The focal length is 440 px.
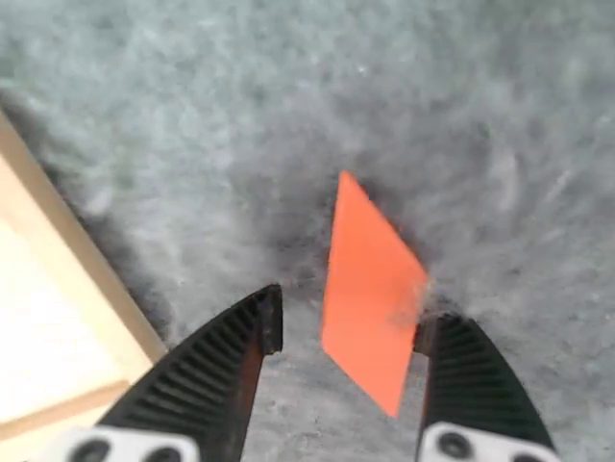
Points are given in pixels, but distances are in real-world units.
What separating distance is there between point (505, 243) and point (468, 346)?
1.32 inches

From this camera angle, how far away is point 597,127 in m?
0.11

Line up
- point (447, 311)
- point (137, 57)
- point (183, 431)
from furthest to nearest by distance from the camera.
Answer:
point (447, 311), point (137, 57), point (183, 431)

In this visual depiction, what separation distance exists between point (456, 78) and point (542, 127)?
0.082 ft

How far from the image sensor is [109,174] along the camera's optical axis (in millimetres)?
115

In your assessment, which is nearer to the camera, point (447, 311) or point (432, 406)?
point (432, 406)

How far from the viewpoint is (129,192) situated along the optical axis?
117 millimetres

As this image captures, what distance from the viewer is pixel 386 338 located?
0.391 ft

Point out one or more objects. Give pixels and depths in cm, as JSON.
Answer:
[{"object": "square wooden tray", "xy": [91, 278], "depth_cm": 11.6}]

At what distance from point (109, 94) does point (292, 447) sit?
0.407 ft

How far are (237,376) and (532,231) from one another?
8.5 centimetres

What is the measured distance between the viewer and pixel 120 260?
12.5 centimetres

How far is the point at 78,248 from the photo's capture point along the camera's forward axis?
0.12 metres

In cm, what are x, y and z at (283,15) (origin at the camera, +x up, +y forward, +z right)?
(4.7, 9.9, -0.4)

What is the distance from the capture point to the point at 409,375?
0.14 m

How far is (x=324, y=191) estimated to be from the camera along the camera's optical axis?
0.12 meters

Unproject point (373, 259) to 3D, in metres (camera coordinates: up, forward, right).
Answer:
(-0.008, 0.110, 0.018)

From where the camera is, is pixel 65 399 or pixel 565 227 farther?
pixel 65 399
